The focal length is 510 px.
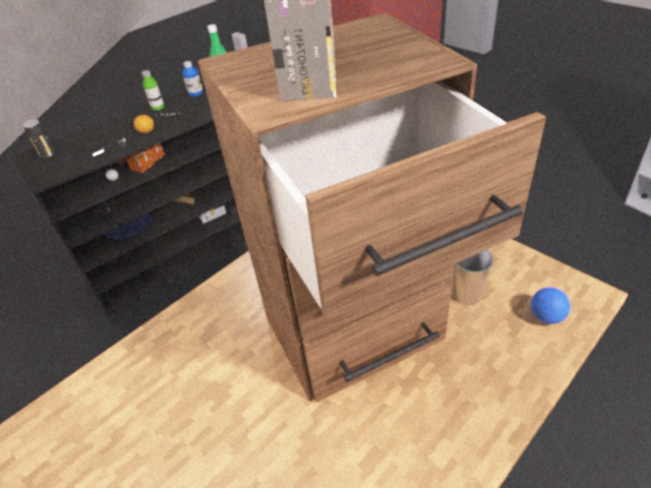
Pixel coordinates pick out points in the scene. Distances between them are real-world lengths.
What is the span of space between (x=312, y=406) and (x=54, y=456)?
41.0 centimetres

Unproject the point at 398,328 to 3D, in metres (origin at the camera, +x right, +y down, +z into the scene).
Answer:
(0.116, 0.135, 0.807)

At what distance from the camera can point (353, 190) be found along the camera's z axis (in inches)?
17.21

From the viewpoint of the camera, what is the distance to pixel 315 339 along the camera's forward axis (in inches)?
28.76

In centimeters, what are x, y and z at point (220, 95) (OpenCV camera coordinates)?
(-11.9, -16.9, 58.1)

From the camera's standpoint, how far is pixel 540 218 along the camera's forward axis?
7.976 ft

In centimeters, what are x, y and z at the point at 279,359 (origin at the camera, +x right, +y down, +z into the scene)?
(-8.1, 20.5, 90.8)

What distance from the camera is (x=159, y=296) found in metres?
2.282

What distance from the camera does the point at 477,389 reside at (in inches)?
32.57

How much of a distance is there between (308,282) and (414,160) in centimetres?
18.3

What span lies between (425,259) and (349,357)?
1.001 ft

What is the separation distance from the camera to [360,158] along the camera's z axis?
690 mm

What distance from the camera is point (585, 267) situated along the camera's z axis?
2.173 m

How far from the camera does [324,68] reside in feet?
1.692

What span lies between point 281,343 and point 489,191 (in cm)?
51.6

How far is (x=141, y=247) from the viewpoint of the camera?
2315 millimetres

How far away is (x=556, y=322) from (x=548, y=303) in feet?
0.139

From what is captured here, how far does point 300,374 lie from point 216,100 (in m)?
0.445
